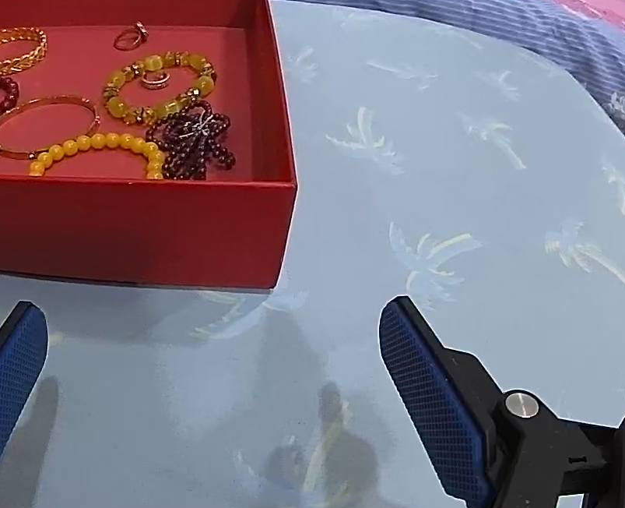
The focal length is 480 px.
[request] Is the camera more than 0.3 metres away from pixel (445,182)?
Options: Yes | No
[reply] No
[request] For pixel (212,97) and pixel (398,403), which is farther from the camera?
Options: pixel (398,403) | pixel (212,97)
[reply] pixel (212,97)
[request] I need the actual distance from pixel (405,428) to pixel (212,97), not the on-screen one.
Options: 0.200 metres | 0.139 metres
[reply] 0.200 metres
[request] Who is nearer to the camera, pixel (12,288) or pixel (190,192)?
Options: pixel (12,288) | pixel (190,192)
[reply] pixel (190,192)
